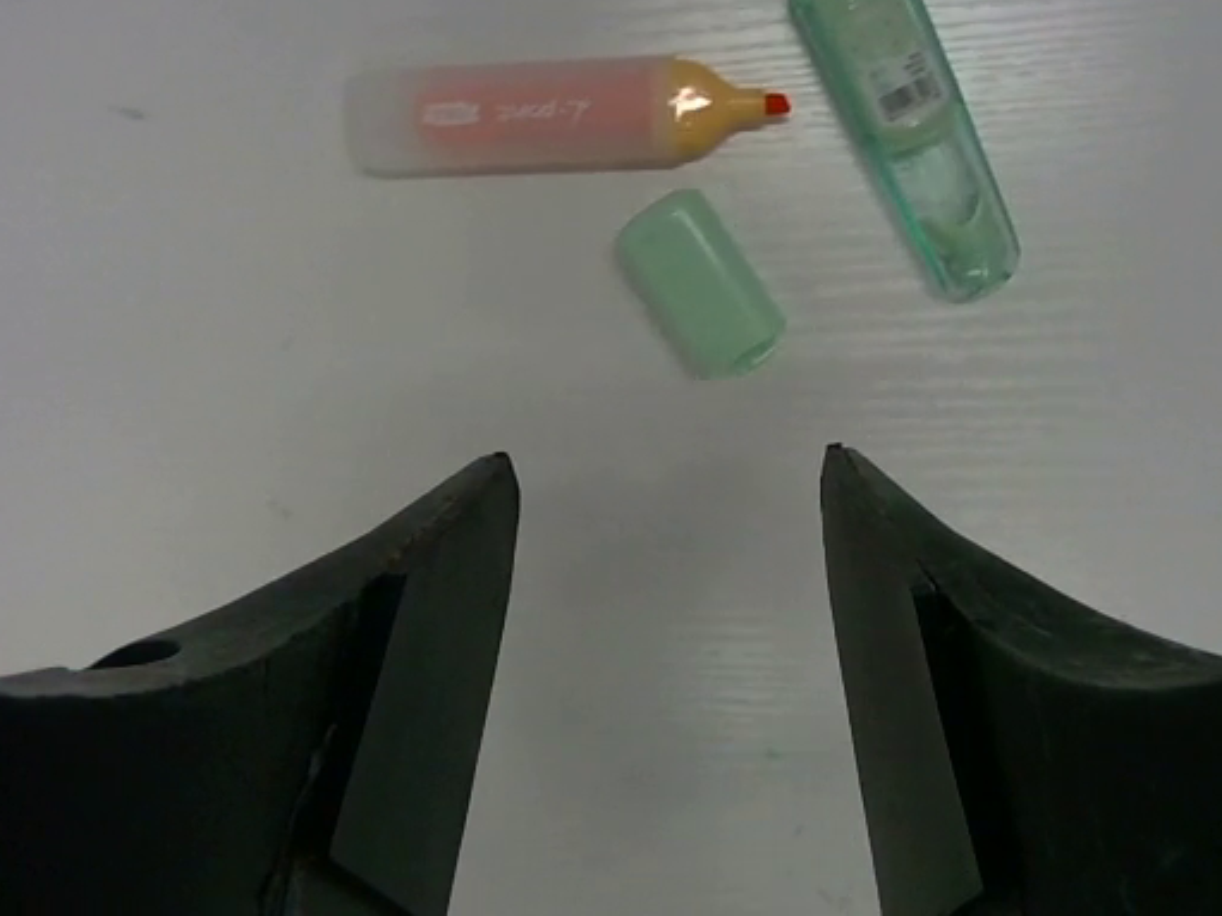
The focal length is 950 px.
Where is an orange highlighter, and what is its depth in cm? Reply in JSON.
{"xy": [644, 113], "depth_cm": 22.2}
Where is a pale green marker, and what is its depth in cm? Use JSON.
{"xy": [857, 8], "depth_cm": 21.1}
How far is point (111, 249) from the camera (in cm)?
23.9
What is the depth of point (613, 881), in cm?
25.2
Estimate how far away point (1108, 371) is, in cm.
23.0
